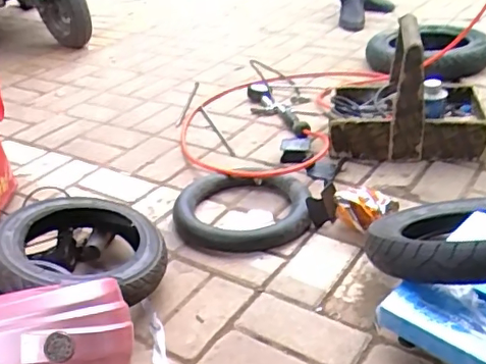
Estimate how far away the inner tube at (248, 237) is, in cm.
116.4
